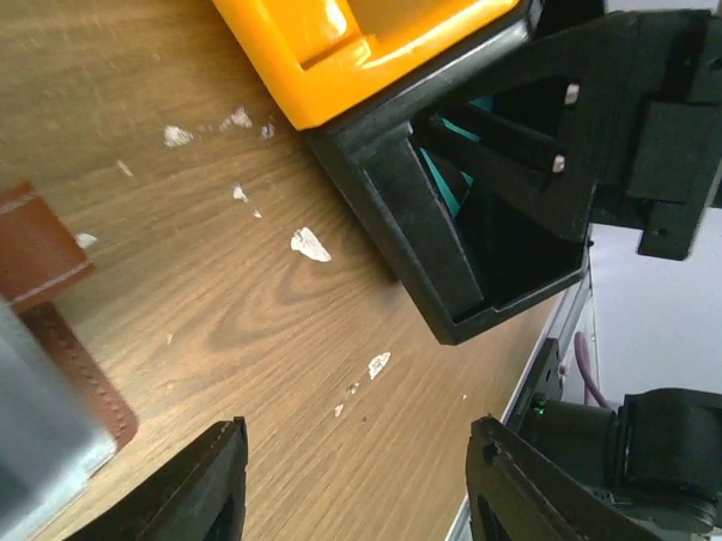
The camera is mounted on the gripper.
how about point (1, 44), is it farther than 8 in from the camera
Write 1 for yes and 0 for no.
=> 0
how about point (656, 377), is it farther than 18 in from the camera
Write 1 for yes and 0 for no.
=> 1
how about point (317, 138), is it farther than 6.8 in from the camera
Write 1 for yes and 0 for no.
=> 0
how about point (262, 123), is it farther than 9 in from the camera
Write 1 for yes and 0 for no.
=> 0
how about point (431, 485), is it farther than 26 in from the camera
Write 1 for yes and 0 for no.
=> 0
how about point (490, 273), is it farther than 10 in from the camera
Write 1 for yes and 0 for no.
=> 0
